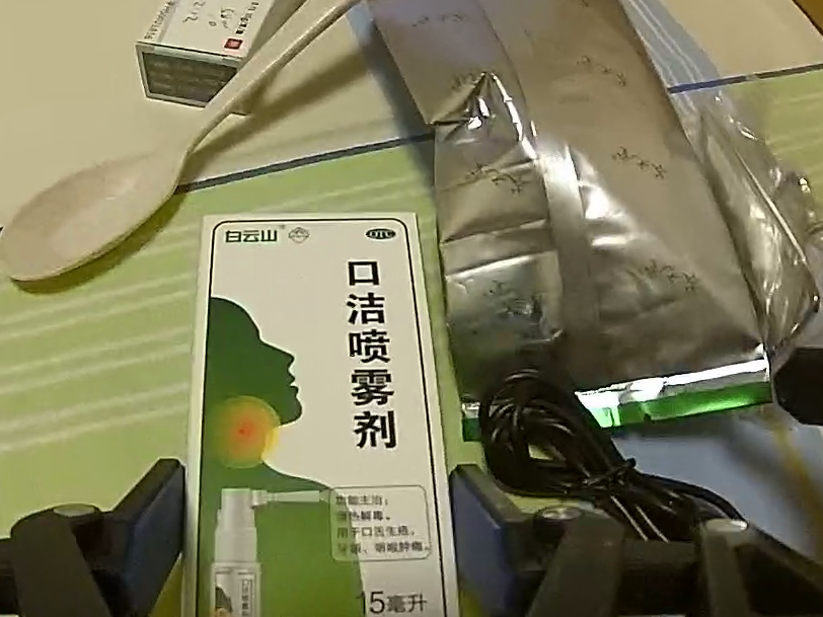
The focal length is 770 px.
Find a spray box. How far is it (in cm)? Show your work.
Location: (324, 442)
Endpoints: (189, 447), (443, 441)
Apparent size = √((443 − 189)² + (447 − 441)²) = 254 px
Real size ≈ 5.0 cm
Distance = focal length × real size / apparent size = 770 × 5.0 / 254 = 15.2 cm
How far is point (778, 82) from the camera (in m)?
0.28
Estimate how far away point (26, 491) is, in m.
0.18
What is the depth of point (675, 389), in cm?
17.4
